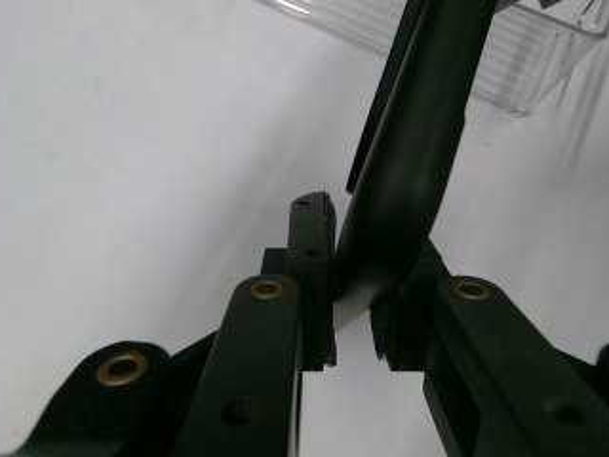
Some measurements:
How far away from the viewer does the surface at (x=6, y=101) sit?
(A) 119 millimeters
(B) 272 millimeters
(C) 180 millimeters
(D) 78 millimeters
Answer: B
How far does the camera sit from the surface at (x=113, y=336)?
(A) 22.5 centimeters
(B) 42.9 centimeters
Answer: A
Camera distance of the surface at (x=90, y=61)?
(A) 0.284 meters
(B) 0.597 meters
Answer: A
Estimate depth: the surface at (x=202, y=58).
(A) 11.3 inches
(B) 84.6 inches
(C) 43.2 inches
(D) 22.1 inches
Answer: A
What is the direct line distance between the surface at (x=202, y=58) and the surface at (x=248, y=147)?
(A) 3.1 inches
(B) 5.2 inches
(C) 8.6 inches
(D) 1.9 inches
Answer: A
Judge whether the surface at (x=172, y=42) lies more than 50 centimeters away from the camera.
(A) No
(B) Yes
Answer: A
